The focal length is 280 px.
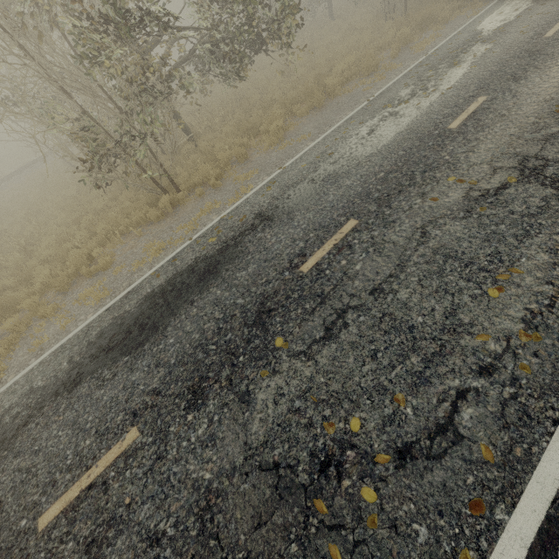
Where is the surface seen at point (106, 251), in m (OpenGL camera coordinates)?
(-5.52, 0.91, -8.95)

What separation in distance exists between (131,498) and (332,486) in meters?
2.46

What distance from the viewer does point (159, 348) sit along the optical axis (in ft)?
16.1

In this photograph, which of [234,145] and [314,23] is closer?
[234,145]

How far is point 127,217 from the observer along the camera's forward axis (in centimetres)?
1017

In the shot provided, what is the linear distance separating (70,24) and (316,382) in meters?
9.47

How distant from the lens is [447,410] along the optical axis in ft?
9.70

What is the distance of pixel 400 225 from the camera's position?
488 cm

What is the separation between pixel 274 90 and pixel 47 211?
42.7 feet

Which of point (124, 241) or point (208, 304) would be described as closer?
point (208, 304)

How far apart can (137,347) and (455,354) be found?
199 inches

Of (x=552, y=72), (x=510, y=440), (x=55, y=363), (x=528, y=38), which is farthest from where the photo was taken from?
(x=528, y=38)

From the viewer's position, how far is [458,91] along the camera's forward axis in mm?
7391

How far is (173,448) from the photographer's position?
3.63 meters

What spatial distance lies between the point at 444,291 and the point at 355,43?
56.5 feet

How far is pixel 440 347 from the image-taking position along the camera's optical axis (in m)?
3.38

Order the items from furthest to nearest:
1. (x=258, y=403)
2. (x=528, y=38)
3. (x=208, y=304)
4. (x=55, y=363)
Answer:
(x=528, y=38) → (x=55, y=363) → (x=208, y=304) → (x=258, y=403)

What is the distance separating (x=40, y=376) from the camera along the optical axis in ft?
18.5

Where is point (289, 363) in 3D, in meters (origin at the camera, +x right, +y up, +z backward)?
(0.14, -1.17, -3.87)

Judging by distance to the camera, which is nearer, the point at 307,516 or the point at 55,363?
the point at 307,516

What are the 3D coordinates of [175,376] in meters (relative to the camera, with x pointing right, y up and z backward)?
(-1.63, -1.52, -4.38)

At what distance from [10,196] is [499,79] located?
2808 centimetres

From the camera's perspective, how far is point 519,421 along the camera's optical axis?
2.73 metres
